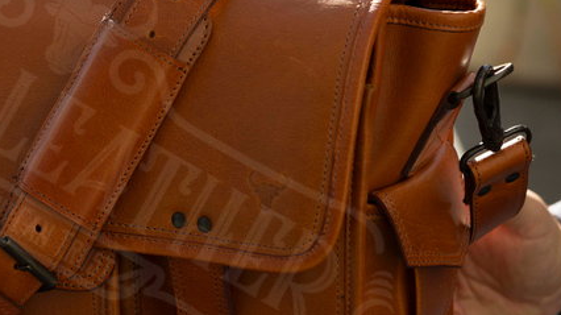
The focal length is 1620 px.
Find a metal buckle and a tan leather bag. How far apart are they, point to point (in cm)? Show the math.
Metal buckle: pixel (489, 111), depth ≈ 89.6 cm
Tan leather bag: pixel (79, 171), depth ≈ 87.1 cm
Offset across the image ≈ 22.9 cm
Depth offset = 89.6 - 87.1 = 2.5 cm
Straight-line distance = sqrt(offset across the image^2 + depth offset^2) = sqrt(22.9^2 + 2.5^2) = 23.0 cm
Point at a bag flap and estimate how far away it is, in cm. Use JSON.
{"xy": [0, 58], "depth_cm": 91.4}
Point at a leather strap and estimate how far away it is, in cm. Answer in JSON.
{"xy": [32, 215], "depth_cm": 87.7}
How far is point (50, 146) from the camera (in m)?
0.876
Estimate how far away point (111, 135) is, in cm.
87.1
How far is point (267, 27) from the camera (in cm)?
86.4
